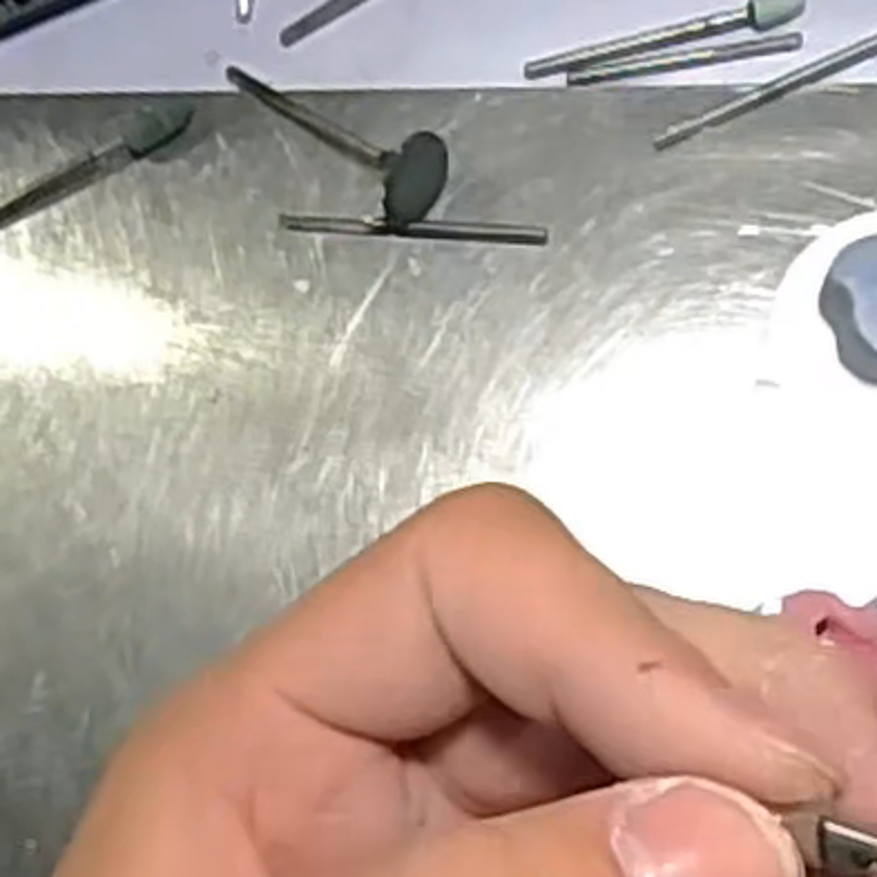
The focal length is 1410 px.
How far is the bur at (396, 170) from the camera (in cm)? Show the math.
Endpoints: (229, 82), (448, 154)
Actual size ≈ 3.7 cm
Size in pixels = √((448 - 229)² + (154 - 82)²) = 231 px
Depth = focal length · actual size / size in pixels = 1410 · 3.7 / 231 = 22.6 cm
